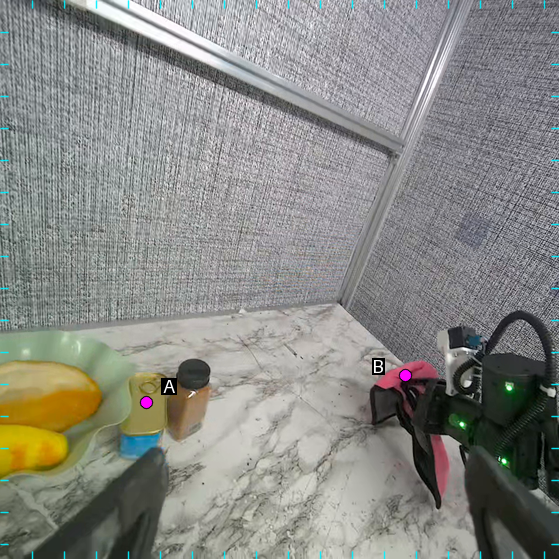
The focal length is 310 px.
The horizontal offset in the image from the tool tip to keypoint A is 221 mm to the left.
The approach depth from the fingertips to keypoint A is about 247 mm.
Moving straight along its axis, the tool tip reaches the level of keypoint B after 313 mm.
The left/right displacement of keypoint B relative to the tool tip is 150 mm to the right.
